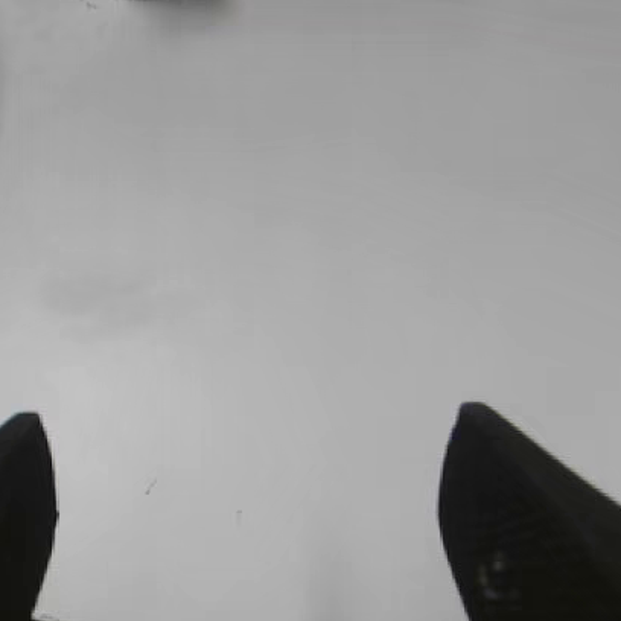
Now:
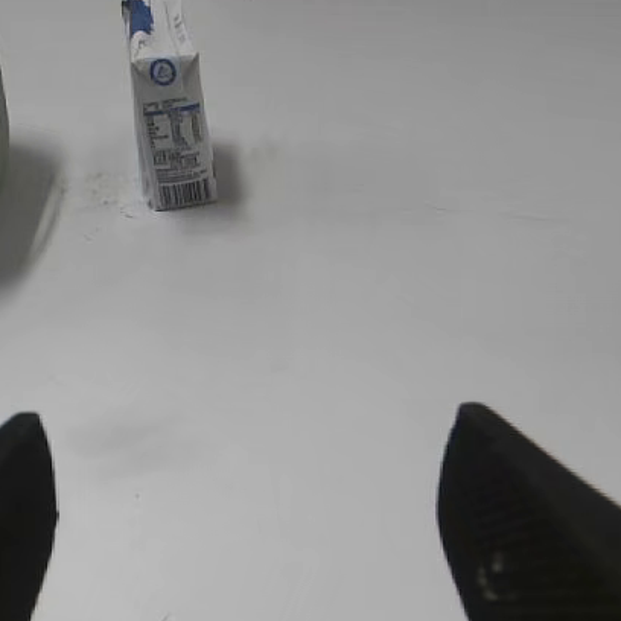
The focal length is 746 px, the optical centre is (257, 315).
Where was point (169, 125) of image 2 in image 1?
out of view
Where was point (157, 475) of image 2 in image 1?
[138, 333]
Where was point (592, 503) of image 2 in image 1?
on the gripper
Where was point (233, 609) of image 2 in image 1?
[220, 474]
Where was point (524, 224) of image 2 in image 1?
[563, 23]
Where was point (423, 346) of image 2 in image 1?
[432, 183]
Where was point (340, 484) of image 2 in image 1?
[332, 345]
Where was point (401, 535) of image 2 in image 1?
[392, 399]
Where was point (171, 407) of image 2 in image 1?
[150, 255]
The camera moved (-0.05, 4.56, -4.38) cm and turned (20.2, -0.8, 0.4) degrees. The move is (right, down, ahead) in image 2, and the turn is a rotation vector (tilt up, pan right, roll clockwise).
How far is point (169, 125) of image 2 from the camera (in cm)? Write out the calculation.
In image 1: out of view, so can't triangulate
Depth by eye ≈ 41.0 cm
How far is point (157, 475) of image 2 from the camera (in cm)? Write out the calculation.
In image 1: (138, 333)
Lens distortion: small
Corrected for the turn = (138, 333) rotated by (-20.2, 0.8, -0.4) degrees = (141, 611)
Parallax in y = 611 - 475 = 136 px
Pixels from centre = 611 - 315 = 296 px
Depth = (focal length · move down - pixels from centre · move ahead) / parallax = (746 · 4.56 - 296 · (-4.38)) / 136 = (3401.76 - (-1296.48)) / 136 = 4698.24 / 136 = 34.5 cm
